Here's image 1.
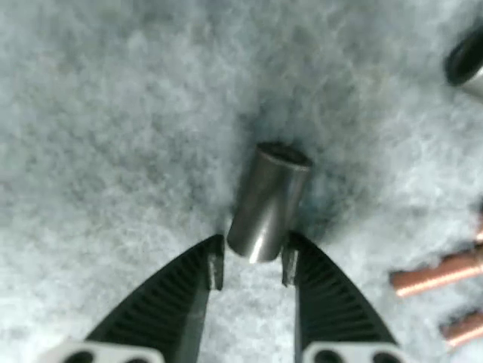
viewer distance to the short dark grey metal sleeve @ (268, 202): 100 mm
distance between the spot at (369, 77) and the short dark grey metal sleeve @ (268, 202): 44 mm
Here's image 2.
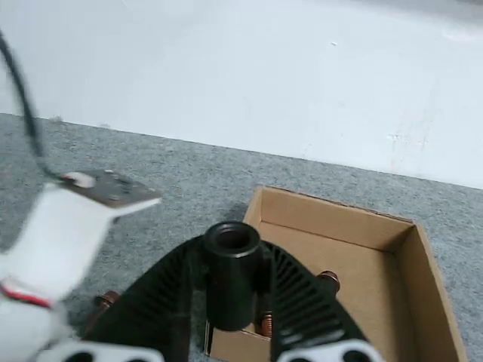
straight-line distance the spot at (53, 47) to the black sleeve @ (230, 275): 425 mm
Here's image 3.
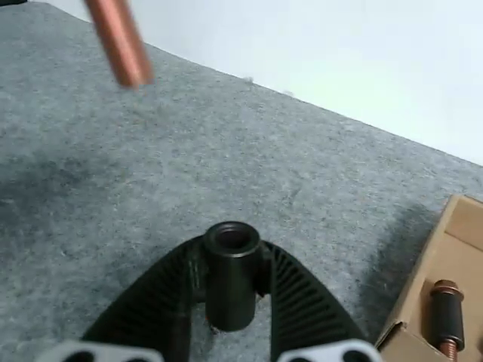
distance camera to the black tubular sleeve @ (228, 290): 107 mm
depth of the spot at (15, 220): 244 mm
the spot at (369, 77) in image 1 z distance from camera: 91 mm
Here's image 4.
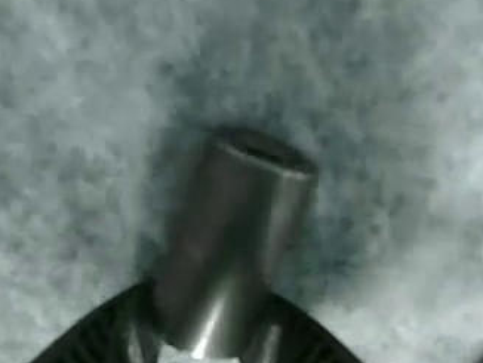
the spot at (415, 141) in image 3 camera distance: 424 mm
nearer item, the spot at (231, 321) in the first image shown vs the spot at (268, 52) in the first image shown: the spot at (268, 52) in the first image shown
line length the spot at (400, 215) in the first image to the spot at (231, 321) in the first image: 73 mm
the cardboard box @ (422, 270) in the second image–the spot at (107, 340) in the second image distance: 264 mm
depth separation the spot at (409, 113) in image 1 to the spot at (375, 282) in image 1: 26 mm
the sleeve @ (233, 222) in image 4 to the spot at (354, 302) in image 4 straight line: 31 mm
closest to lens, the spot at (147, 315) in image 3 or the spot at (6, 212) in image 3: the spot at (147, 315) in image 3
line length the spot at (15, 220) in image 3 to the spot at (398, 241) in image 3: 297 mm
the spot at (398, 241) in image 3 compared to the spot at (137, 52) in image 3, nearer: the spot at (137, 52) in image 3
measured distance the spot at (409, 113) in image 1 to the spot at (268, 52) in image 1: 43 mm
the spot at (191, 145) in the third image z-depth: 348 mm
